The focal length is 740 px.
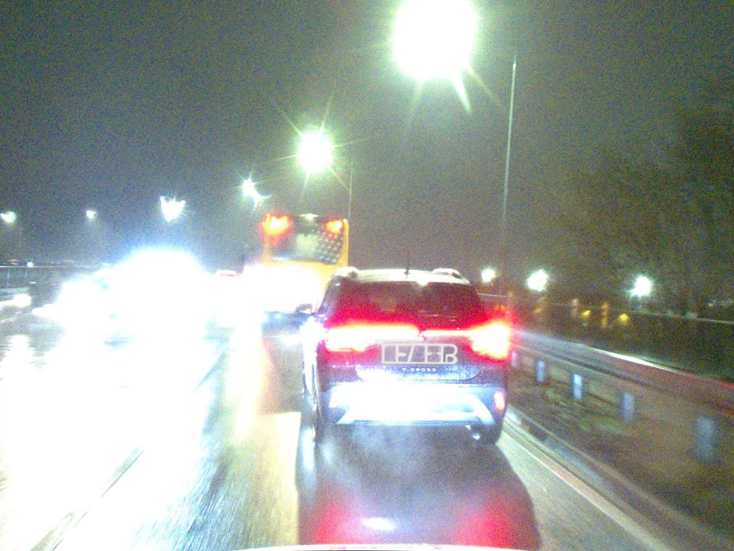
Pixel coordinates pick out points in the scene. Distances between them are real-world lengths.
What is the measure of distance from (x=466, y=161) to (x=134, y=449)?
3655 millimetres

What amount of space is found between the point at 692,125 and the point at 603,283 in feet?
16.2

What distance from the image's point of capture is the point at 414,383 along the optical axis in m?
5.70

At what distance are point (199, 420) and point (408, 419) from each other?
2.82 metres

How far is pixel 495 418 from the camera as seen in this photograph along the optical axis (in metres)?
5.66

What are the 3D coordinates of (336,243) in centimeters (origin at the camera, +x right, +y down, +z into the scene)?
(-89, -89, 2122)

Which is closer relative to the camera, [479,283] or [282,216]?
[479,283]

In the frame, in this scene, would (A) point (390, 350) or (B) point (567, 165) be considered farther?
(B) point (567, 165)

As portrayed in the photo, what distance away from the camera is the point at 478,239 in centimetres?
583

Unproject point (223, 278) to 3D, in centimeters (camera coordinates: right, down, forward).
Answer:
(-1055, 22, 5418)

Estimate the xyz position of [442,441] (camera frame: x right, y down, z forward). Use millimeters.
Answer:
(570, 1197, 5638)

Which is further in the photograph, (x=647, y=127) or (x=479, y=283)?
(x=647, y=127)

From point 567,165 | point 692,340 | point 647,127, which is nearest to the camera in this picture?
point 692,340

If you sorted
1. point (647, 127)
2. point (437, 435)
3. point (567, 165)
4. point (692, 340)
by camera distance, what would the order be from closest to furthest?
point (437, 435) → point (692, 340) → point (647, 127) → point (567, 165)

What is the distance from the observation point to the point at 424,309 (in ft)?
19.1

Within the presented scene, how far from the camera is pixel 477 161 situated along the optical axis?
571cm

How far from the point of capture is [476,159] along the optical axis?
226 inches

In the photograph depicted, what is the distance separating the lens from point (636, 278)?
2130 centimetres

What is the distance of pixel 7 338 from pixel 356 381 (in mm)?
11788

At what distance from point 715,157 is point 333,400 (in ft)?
53.0

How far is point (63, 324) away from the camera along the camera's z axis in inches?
693

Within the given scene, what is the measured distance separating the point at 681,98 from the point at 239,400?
57.1 ft

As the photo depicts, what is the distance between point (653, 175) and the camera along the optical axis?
21.2m
